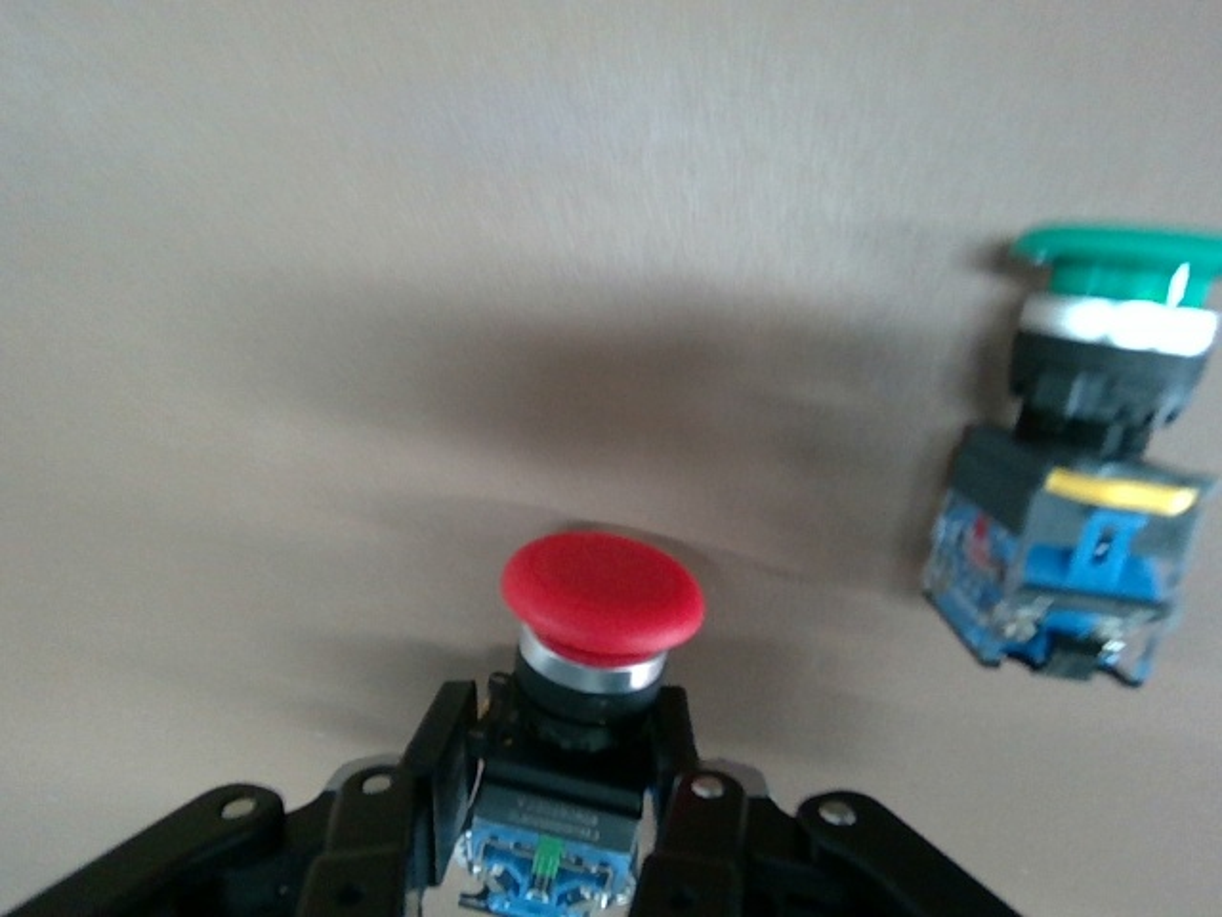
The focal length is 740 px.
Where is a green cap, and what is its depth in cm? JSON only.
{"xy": [1096, 258], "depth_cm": 12.2}
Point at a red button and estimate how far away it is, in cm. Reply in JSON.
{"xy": [608, 602], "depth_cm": 13.5}
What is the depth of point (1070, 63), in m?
0.138
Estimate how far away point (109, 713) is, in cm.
19.6
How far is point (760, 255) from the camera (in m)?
0.152
